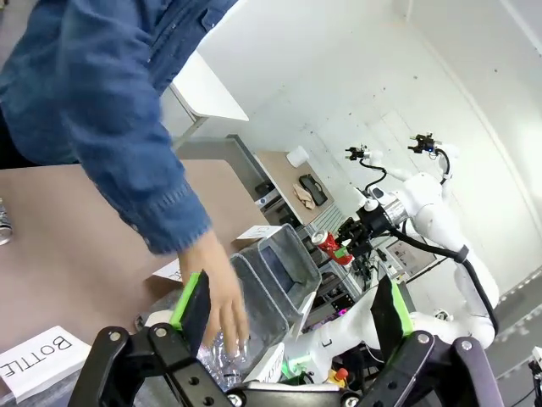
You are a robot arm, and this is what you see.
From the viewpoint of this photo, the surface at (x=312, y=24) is 2511 millimeters away.
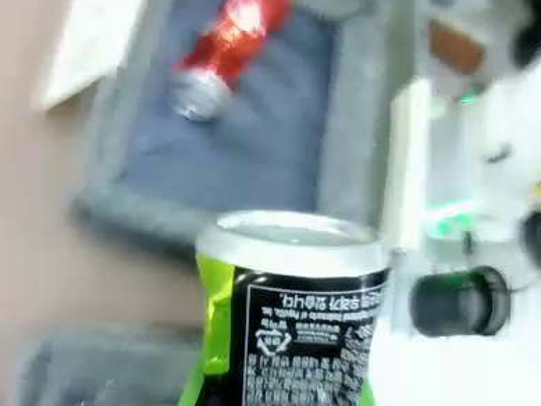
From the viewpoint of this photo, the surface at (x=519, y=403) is 636 millimeters away.
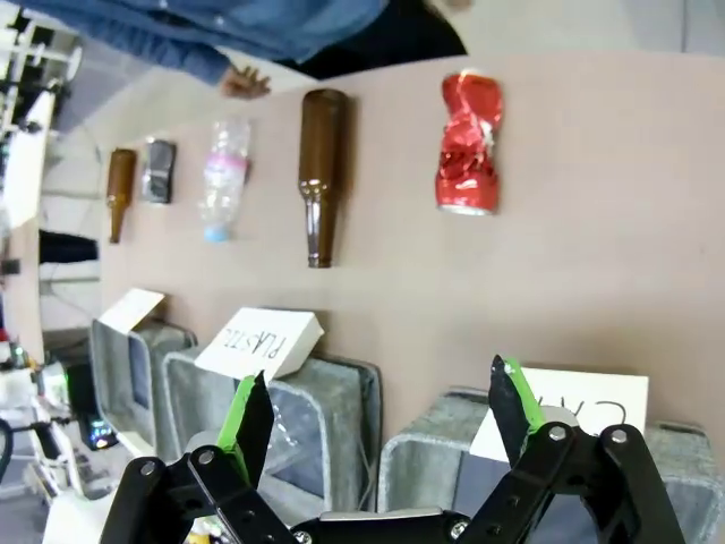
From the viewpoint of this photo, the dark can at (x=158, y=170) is 616 millimeters away.
